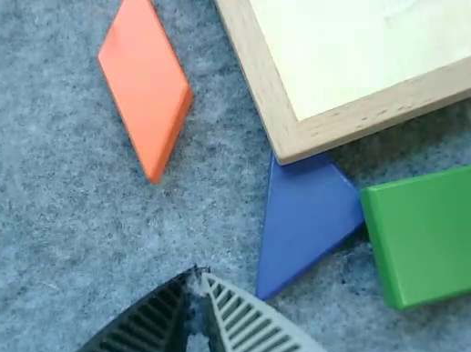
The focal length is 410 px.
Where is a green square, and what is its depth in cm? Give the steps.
Position in the image: (432, 235)
Opposite edges: (419, 176), (449, 297)
Size in the image = sqrt((449 - 419)^2 + (297 - 176)^2) = 125 px
True size ≈ 3.3 cm
Depth = focal length * true size / size in the image = 410 * 3.3 / 125 = 10.8 cm
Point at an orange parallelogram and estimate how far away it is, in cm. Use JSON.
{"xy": [147, 84], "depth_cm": 13.7}
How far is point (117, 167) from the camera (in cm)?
14.9
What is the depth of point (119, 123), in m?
0.151
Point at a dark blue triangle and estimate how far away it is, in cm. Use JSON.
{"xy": [306, 219], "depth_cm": 12.5}
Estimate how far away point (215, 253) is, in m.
0.139
